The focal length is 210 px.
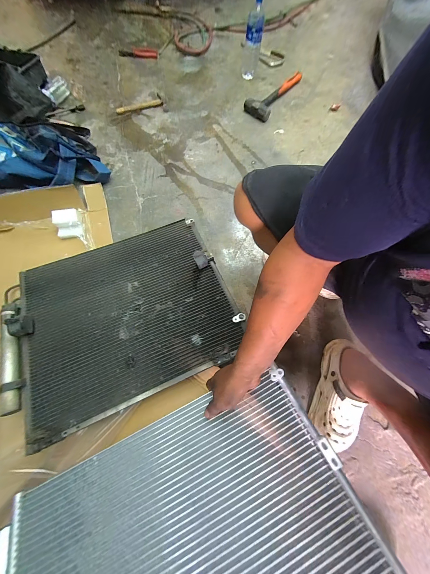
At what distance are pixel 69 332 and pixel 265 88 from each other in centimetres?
142.5

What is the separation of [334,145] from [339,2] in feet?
4.038

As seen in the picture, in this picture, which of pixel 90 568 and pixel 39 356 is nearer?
pixel 90 568

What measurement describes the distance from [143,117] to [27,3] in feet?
3.838

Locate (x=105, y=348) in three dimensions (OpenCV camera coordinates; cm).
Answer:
(-31.5, 17.7, 59.2)

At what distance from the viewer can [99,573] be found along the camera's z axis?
363 mm

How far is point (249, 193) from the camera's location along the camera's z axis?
1.207 ft

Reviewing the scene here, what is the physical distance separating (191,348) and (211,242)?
39.4 centimetres

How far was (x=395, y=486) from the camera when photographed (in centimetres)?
56.5

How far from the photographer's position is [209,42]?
111.8 centimetres

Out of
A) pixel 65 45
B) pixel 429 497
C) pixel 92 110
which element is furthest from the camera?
pixel 65 45

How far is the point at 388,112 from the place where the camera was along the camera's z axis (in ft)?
0.512

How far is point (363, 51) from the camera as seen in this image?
116.7 centimetres

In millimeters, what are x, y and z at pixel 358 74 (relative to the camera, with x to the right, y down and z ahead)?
(755, -1112, 1078)

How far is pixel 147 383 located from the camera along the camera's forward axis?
21.37 inches

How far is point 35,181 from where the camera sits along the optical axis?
0.796 meters

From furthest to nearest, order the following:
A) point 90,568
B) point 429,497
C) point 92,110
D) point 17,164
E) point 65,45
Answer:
point 65,45
point 92,110
point 17,164
point 429,497
point 90,568

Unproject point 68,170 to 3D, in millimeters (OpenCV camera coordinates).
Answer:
(-555, -441, 776)

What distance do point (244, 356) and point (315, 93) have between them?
4.420ft

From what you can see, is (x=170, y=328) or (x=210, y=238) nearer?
(x=170, y=328)

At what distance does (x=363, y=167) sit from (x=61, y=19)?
189.5cm

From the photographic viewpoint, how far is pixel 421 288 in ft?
0.662

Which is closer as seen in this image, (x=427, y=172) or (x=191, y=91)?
(x=427, y=172)
